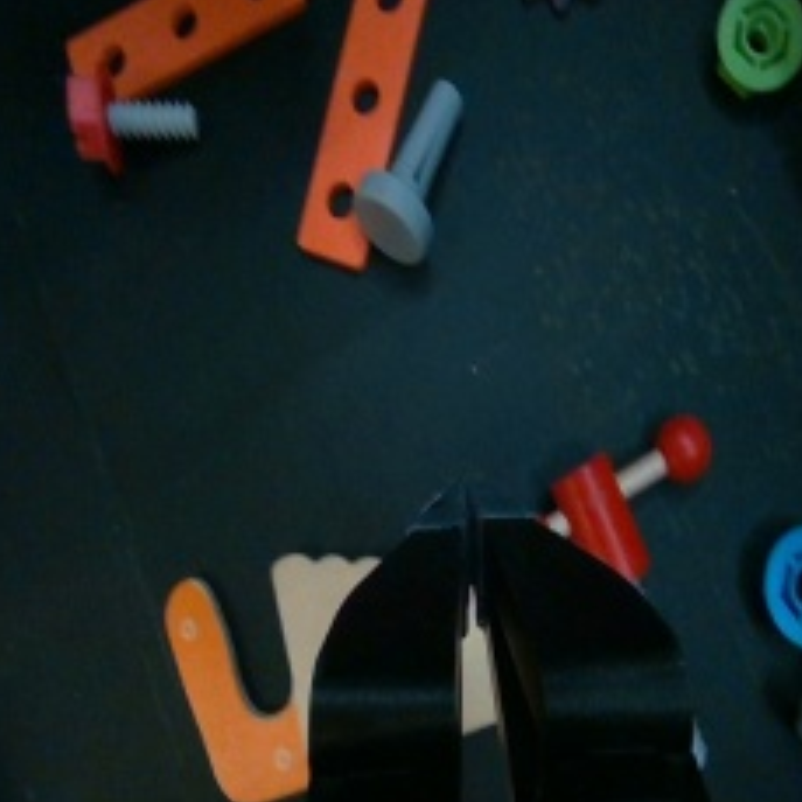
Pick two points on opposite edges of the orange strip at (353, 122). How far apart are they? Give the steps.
True span ≈ 2.9 cm
Edge pixels: (328, 117), (393, 132)
Span in the image = √((393 − 328)² + (132 − 117)²) = 67 px
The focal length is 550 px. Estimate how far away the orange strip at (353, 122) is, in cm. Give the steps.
Distance = focal length × true span ÷ span in the image = 550 × 2.9 ÷ 67 = 23.8 cm
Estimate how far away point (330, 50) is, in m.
0.243
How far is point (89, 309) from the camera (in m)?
0.247
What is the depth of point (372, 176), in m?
0.213
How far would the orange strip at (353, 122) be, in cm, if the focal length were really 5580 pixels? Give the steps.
Distance = focal length × true span ÷ span in the image = 5580 × 2.9 ÷ 67 = 241.5 cm
